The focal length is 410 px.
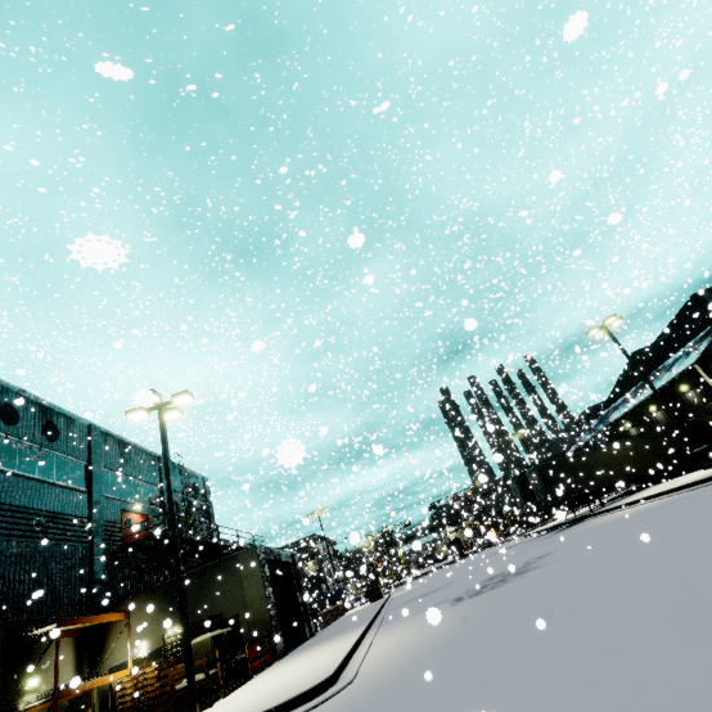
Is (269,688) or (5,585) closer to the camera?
(269,688)

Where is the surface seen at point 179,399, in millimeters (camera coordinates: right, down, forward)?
(-6827, 1638, 16412)

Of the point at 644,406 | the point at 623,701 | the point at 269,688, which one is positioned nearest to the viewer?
the point at 623,701

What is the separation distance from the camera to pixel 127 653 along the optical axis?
2002 centimetres

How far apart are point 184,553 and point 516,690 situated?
30.3 m

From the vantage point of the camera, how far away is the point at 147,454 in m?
31.1

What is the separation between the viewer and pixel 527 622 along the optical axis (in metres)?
7.25

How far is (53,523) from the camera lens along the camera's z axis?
20412mm

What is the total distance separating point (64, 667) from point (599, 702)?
23.1 metres

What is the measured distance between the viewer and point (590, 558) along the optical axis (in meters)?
11.3

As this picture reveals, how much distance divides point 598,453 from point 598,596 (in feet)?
91.3

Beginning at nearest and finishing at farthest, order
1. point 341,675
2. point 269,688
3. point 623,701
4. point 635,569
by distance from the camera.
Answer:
point 623,701, point 635,569, point 341,675, point 269,688

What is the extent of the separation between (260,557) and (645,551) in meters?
17.7

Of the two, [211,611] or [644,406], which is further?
[644,406]

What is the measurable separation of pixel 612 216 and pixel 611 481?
30566 mm

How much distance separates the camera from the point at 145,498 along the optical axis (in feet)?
96.0

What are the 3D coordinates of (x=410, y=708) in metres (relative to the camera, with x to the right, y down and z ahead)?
(0.73, 4.55, 5.49)

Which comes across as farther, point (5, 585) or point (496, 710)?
point (5, 585)

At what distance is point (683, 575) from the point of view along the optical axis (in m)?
5.97

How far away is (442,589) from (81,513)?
64.7 ft

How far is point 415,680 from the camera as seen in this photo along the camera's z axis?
6744 mm

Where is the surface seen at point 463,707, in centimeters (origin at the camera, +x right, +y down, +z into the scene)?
(122, 392, 473)

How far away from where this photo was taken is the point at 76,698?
61.3ft
